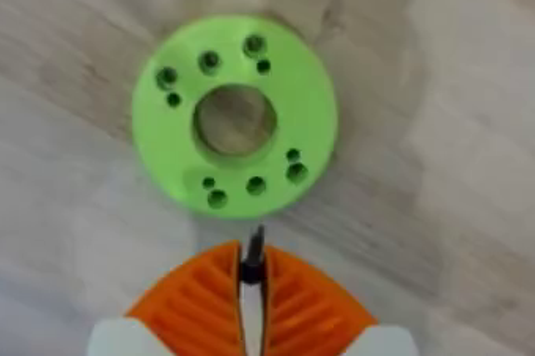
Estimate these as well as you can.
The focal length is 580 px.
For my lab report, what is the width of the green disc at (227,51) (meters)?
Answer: That'd be about 0.091 m.
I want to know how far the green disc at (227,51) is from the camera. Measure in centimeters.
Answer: It's about 24.1 cm away.
